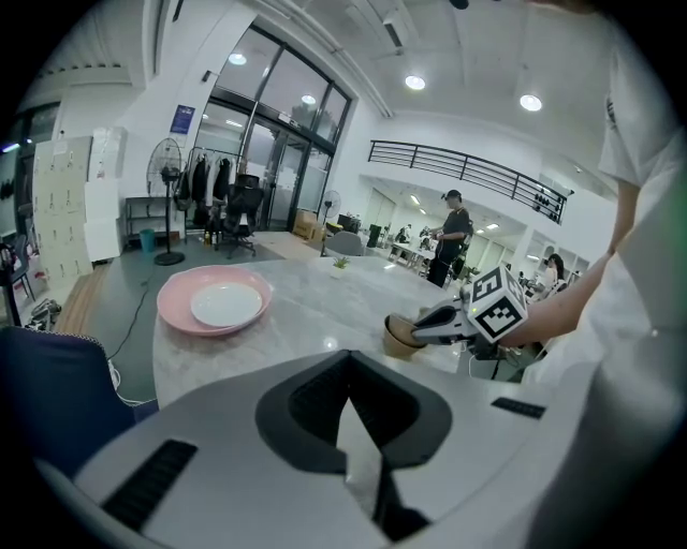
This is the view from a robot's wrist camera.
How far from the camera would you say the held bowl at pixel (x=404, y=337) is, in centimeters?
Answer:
about 30.7 centimeters
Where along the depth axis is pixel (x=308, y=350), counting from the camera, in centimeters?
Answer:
about 29.2 centimeters
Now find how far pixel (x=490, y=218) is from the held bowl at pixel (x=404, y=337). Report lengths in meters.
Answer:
about 5.436 meters
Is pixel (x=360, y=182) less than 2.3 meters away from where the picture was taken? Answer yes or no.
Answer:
no
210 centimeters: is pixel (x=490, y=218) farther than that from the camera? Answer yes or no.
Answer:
yes
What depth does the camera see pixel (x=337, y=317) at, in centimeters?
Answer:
about 40.8 centimeters
